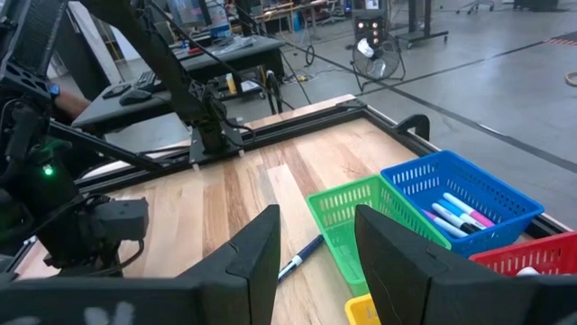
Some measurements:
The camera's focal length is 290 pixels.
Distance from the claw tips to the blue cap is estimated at 36.7 centimeters.
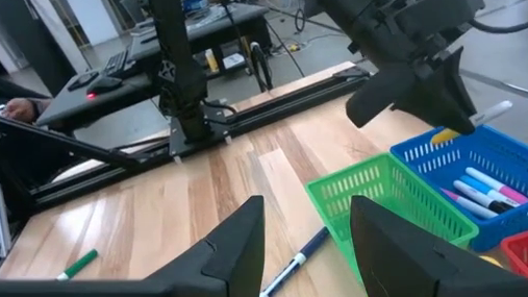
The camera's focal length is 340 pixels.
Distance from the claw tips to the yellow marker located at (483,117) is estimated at 29.3 centimeters.
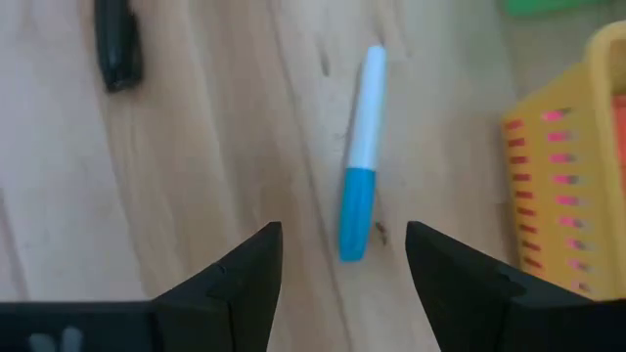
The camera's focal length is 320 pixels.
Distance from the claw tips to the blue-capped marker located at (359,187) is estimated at 2.1 centimeters.
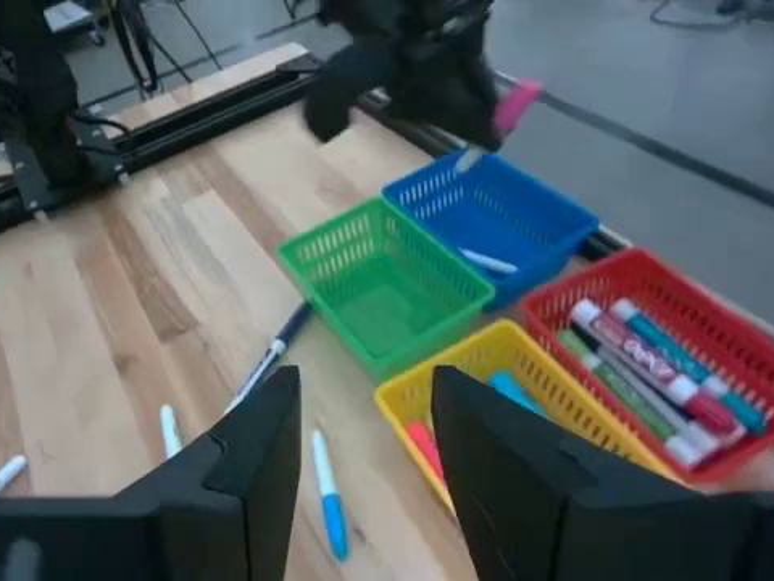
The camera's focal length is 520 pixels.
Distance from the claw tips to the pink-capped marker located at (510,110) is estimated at 28.2 centimeters.
